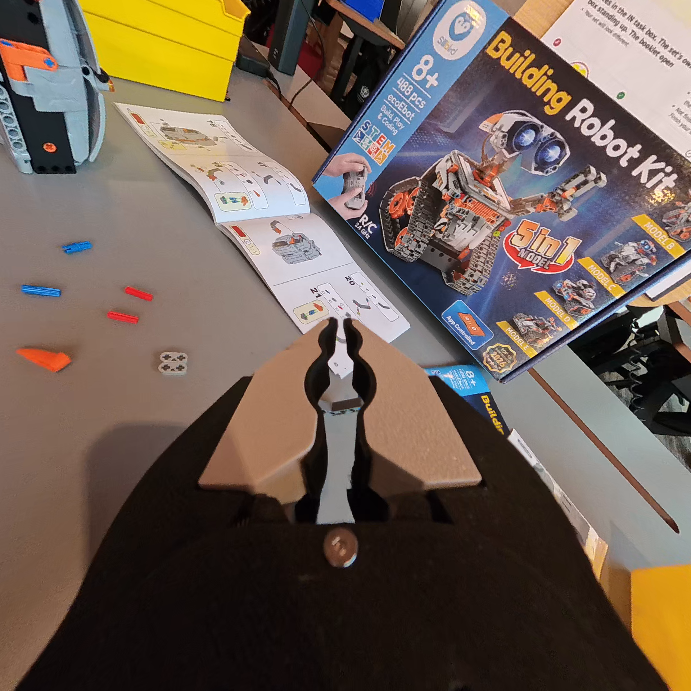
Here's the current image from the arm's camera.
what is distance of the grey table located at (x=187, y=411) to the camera The grey table located at (x=187, y=411) sits about 7.0 inches away.
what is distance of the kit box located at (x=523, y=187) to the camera The kit box located at (x=523, y=187) sits about 10.6 inches away.
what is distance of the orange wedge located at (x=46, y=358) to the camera The orange wedge located at (x=46, y=358) sits about 6.1 inches away.
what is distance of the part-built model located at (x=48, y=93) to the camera The part-built model located at (x=48, y=93) sits about 7.2 inches away.
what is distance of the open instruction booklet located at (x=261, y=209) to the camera The open instruction booklet located at (x=261, y=209) sits about 11.9 inches away.
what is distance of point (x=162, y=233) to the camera Point (x=162, y=233) sits about 9.5 inches away.
